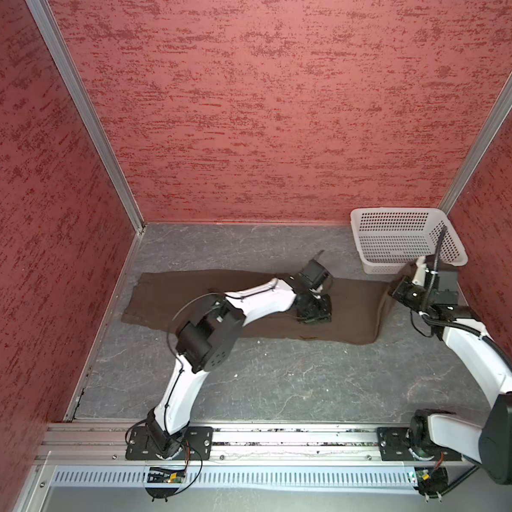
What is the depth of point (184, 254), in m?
1.132
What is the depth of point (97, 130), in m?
0.945
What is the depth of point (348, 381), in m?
0.855
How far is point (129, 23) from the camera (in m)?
0.749
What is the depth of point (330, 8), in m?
0.719
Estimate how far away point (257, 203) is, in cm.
120.0
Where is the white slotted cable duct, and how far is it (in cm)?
(208, 478), 71.5 cm
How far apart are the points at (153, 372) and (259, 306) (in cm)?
46.2
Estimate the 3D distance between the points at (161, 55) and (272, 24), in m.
0.296
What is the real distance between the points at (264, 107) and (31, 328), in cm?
82.9
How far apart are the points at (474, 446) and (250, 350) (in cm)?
56.7
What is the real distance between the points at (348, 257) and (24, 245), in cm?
95.2
